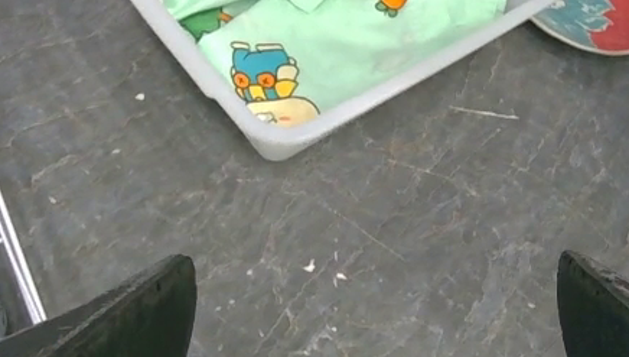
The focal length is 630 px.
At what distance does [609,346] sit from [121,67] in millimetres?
509

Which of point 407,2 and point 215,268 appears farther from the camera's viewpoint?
point 407,2

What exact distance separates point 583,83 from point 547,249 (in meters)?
0.20

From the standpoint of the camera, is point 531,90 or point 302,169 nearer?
point 302,169

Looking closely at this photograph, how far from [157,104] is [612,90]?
0.45 m

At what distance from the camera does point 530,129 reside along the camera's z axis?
0.58 m

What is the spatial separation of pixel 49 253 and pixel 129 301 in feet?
1.27

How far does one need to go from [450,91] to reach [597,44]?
0.590 ft

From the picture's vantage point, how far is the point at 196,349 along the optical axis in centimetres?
44.6

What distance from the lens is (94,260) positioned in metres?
0.47

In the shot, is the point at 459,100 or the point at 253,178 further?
the point at 459,100

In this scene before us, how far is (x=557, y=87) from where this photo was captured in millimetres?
611

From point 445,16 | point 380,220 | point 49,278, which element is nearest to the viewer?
point 49,278

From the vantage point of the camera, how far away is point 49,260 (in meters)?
0.47

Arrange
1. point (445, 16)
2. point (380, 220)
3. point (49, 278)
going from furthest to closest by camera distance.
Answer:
point (445, 16), point (380, 220), point (49, 278)

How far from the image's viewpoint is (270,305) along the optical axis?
18.44 inches

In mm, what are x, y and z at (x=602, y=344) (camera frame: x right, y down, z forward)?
(54, 31, 112)

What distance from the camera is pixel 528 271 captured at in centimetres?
50.8

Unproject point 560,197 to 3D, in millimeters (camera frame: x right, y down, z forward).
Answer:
(224, 17, 548)

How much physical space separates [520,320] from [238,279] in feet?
0.74

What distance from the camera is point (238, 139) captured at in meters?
0.53

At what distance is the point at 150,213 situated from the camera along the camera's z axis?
49.1 cm

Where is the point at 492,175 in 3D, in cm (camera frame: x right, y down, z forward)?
(16.1, -0.3, 55.0)
